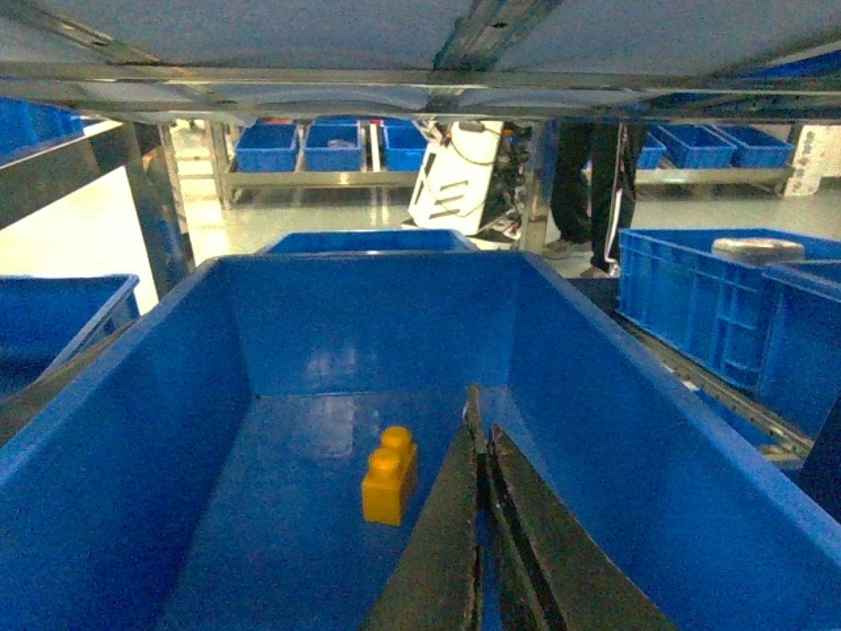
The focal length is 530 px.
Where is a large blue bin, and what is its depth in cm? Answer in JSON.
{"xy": [384, 342], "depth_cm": 61.9}
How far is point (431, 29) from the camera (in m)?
0.302
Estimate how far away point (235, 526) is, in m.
0.433
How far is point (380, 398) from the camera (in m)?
0.615
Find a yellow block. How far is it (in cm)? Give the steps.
Pixel: (389, 483)
Edge pixels: (378, 521), (405, 428)
Size in the image = sqrt((405 - 378)^2 + (521 - 428)^2) = 97 px
Actual size ≈ 7.7 cm
Distance from the camera = focal length * actual size / size in the image = 530 * 7.7 / 97 = 42.1 cm
